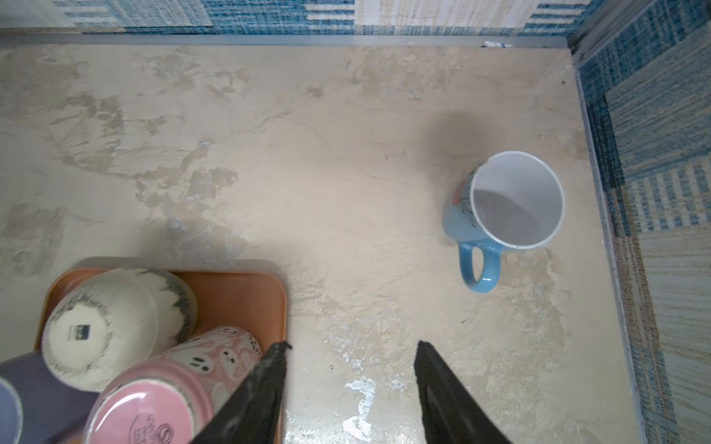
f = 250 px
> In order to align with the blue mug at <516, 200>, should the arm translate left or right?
Right.
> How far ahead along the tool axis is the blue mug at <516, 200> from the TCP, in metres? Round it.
0.18 metres.
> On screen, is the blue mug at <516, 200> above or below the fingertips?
Above.
